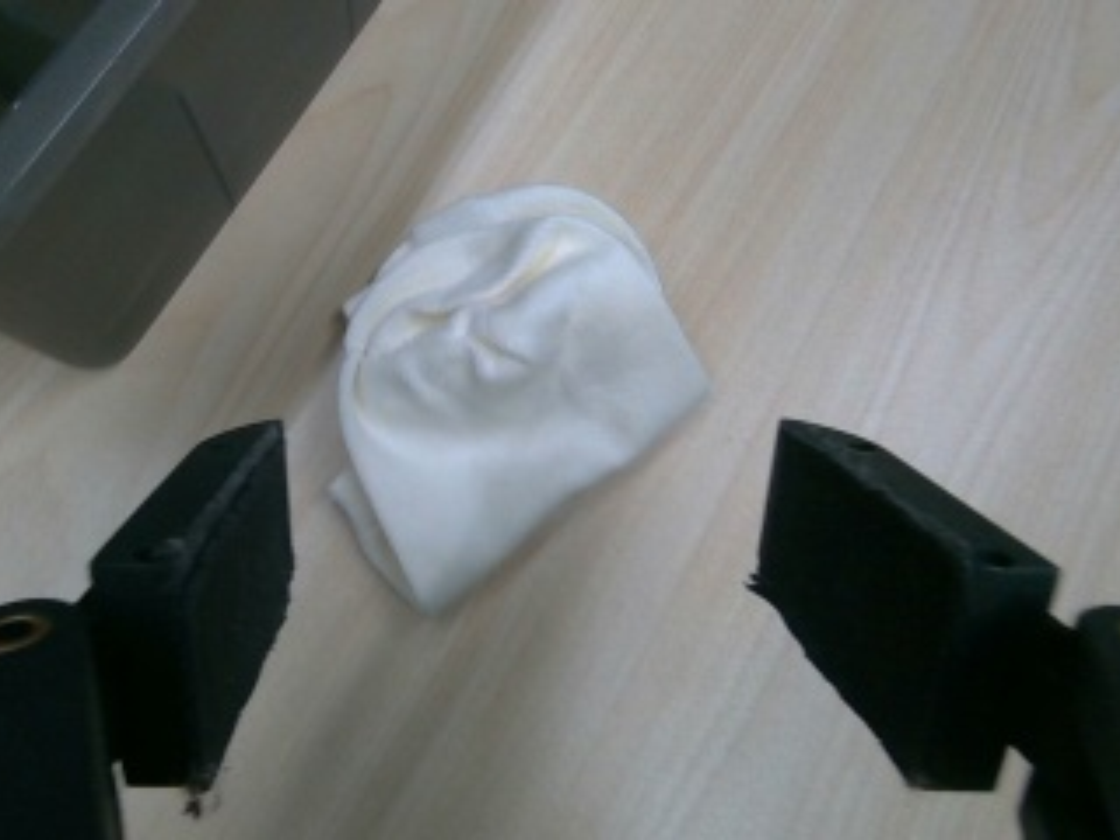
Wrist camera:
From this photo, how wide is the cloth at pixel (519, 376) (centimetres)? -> I'd estimate 9 centimetres.
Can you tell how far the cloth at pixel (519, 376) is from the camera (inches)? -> That's 7 inches.
